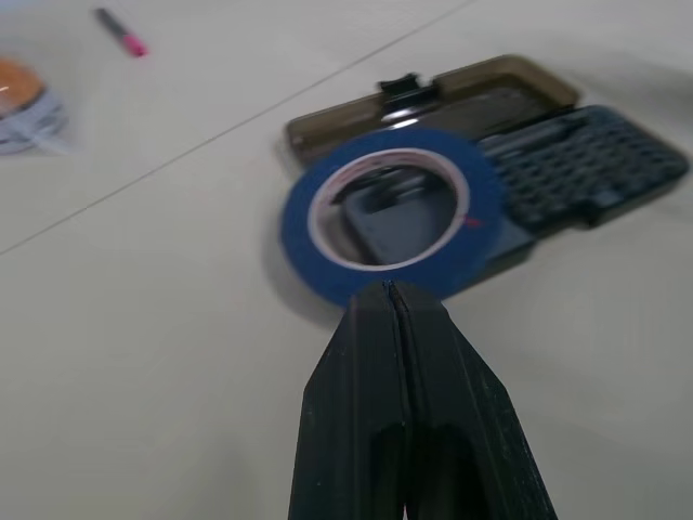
How far is it from the point at (242,268) over to the point at (217,139) (inches)?
Answer:
5.2
How far is it from the point at (554,133) over to the point at (298,89) (inches)?
Answer:
8.2
How far is it from the point at (507,236) over to the point at (599,122) (inches)?
Answer:
4.9
Report the depth value at the point at (599,122). Measure in inches.
Answer:
10.9
